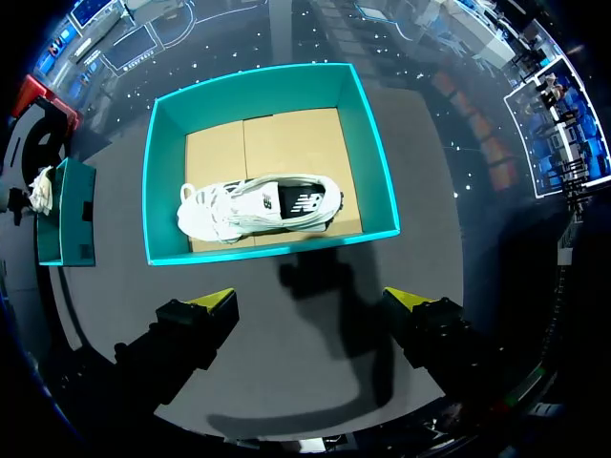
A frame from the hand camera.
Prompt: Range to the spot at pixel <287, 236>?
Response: Roughly 384 mm from the viewpoint.

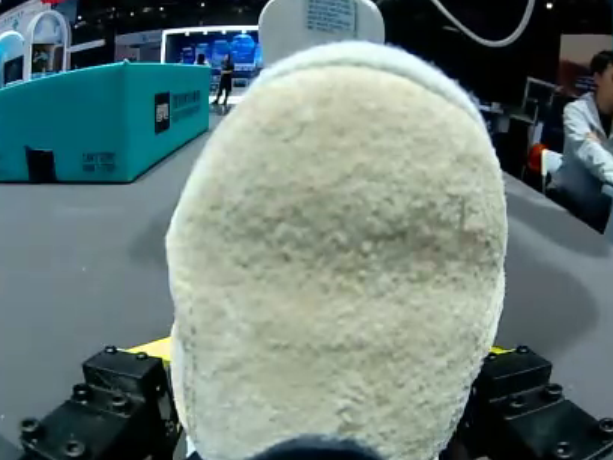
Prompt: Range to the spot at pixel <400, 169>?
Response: Roughly 47 mm from the viewpoint.

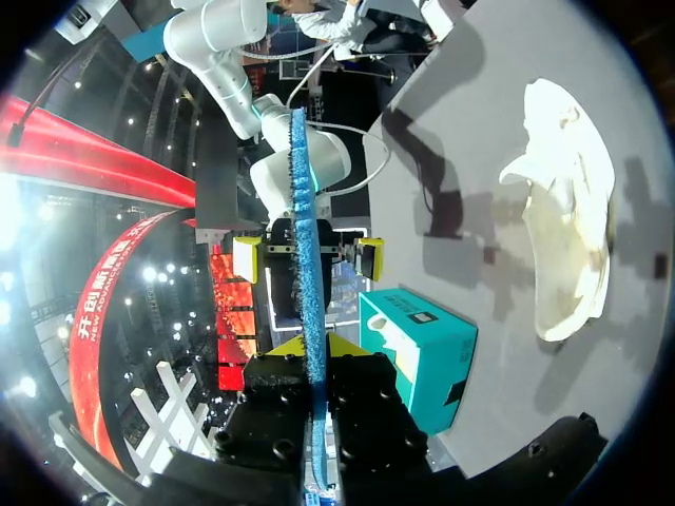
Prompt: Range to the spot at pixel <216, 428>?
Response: Roughly 4600 mm from the viewpoint.

